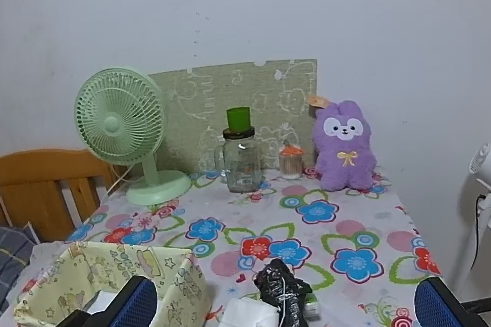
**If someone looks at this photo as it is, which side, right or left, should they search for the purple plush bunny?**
Right

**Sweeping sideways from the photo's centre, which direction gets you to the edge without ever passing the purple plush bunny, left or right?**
Left

